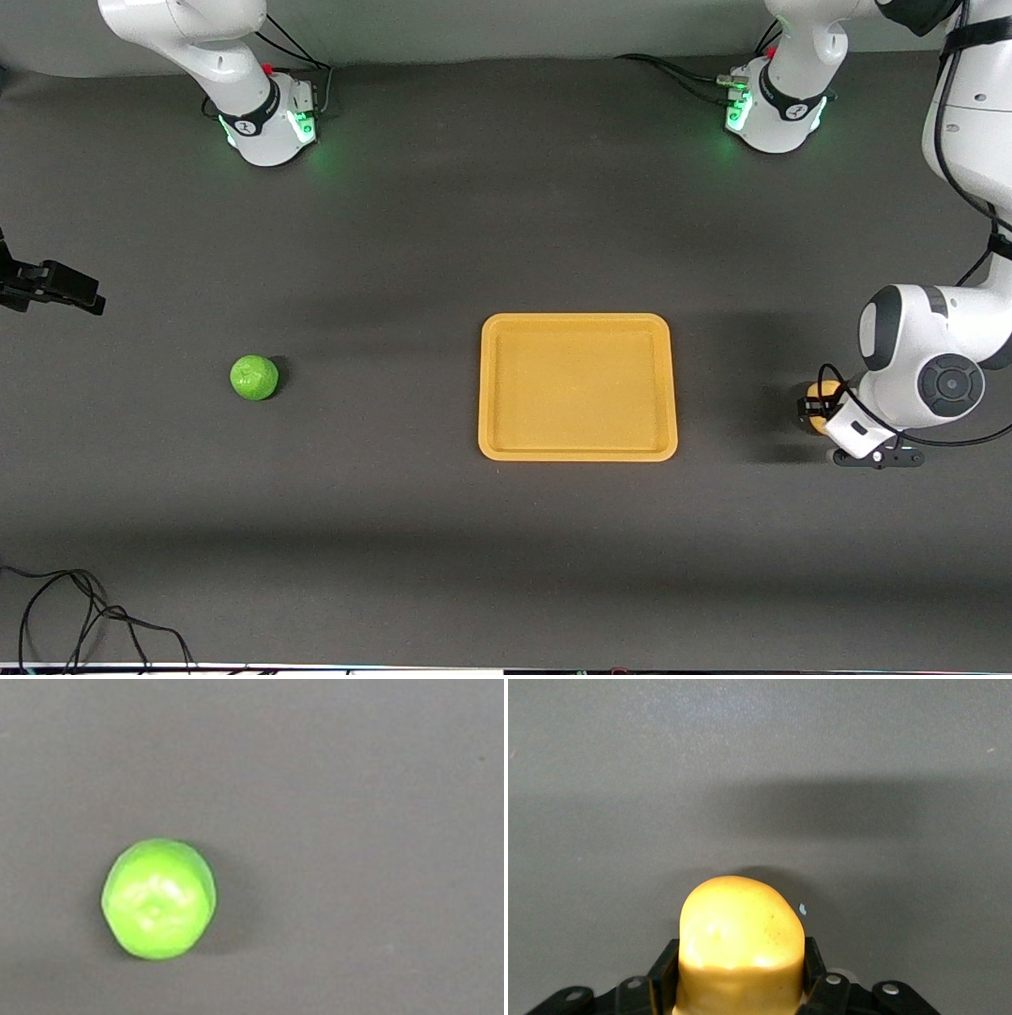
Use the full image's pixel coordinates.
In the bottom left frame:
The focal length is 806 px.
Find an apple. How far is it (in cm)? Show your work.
Pixel: (158, 901)
Edge pixels: (158, 839), (158, 960)
Size in pixels = 960 - 839 = 121 px
Real size ≈ 7.8 cm
Distance from the camera = focal length × real size / size in pixels = 806 × 7.8 / 121 = 52.0 cm
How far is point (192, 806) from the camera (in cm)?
55.6
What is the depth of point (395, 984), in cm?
58.3
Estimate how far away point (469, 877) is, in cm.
56.7
